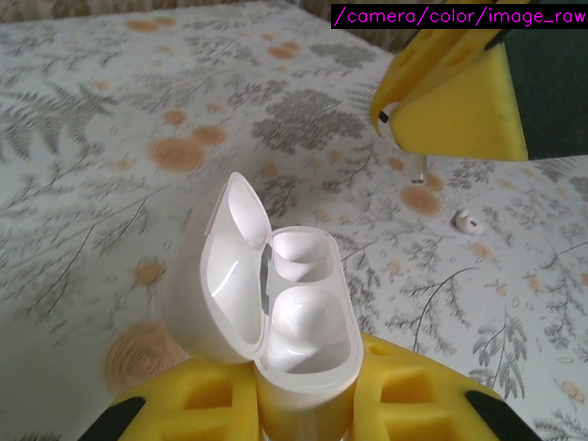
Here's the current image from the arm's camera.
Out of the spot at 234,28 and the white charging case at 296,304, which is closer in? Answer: Between the white charging case at 296,304 and the spot at 234,28, the nearer to the camera turns out to be the white charging case at 296,304.
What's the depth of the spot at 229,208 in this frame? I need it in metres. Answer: The range from the camera to the spot at 229,208 is 0.086m.
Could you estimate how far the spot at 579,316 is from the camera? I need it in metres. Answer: The distance between the lens and the spot at 579,316 is 0.277m.
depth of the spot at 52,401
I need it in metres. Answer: The distance from the camera to the spot at 52,401 is 0.160m.
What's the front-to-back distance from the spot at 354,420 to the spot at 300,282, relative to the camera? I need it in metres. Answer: With the spot at 354,420 set to zero depth, the spot at 300,282 sits at 0.029m.
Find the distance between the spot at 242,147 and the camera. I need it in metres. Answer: Looking through the camera, the spot at 242,147 is about 0.328m away.
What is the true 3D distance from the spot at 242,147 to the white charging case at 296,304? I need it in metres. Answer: The estimated distance from the white charging case at 296,304 to the spot at 242,147 is 0.264m.
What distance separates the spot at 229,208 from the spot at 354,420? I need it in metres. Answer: The 3D distance between the spot at 229,208 and the spot at 354,420 comes to 0.051m.
